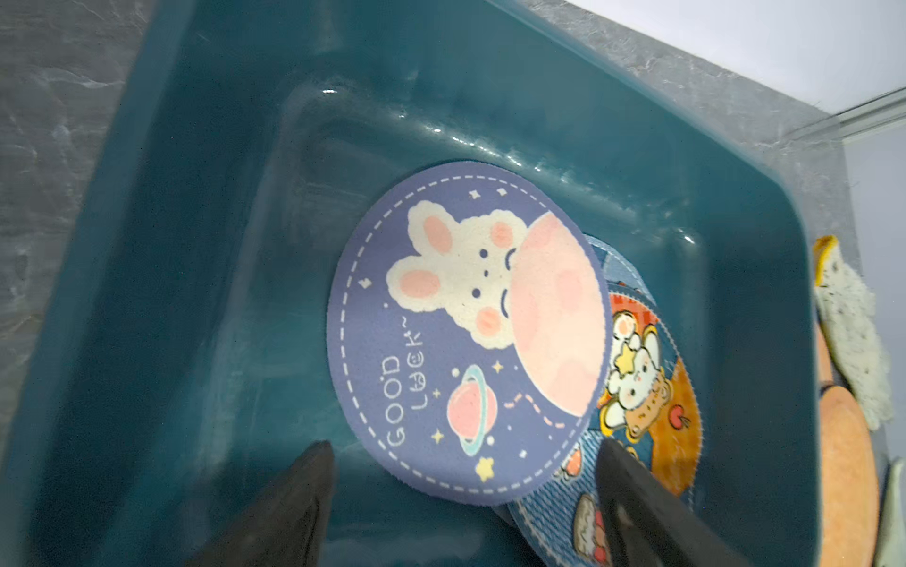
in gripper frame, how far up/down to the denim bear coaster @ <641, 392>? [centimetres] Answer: For the arm to point straight at the denim bear coaster @ <641, 392>, its up/down shift in the end effector's frame is 8.0 cm down.
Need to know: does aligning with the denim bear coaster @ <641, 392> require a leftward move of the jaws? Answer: no
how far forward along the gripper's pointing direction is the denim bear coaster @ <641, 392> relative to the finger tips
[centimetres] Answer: The denim bear coaster @ <641, 392> lies ahead of the gripper tips, along the gripper axis, by 10.4 cm.
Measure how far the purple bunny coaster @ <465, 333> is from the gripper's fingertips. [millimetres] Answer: Straight-line range from the fingertips to the purple bunny coaster @ <465, 333>: 80 mm.
